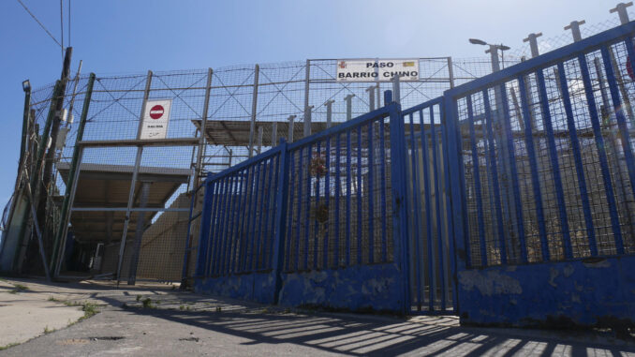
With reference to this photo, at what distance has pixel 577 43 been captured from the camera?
3373 mm

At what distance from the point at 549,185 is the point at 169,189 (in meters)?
11.5

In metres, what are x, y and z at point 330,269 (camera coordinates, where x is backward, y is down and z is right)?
(-4.70, 1.08, 0.15)

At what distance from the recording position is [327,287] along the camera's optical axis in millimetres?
4676

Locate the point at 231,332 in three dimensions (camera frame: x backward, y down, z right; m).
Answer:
(-3.00, 1.17, -0.65)

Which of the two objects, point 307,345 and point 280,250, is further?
point 280,250

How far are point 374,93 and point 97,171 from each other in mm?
8347

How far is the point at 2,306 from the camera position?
159 inches

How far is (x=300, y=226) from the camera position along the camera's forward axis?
5445mm

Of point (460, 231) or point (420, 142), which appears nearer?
point (460, 231)

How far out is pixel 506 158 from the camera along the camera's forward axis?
11.9 feet

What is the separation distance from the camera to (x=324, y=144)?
5.52 m

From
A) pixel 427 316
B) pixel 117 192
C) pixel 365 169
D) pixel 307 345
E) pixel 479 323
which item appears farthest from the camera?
pixel 117 192

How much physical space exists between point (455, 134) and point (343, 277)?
6.57 ft

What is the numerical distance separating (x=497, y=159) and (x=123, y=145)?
1072cm

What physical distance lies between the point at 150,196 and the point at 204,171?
11.1 ft

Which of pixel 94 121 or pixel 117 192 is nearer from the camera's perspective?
pixel 94 121

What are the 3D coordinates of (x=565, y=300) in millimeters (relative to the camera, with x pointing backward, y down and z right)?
(-2947, 911, 1853)

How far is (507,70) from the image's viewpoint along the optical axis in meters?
3.73

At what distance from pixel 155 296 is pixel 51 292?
1.96m

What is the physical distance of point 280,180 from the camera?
600 cm

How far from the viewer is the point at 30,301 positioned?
500 cm

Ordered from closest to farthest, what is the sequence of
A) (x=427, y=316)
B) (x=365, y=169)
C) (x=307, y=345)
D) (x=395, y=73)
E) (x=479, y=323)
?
1. (x=307, y=345)
2. (x=479, y=323)
3. (x=427, y=316)
4. (x=365, y=169)
5. (x=395, y=73)
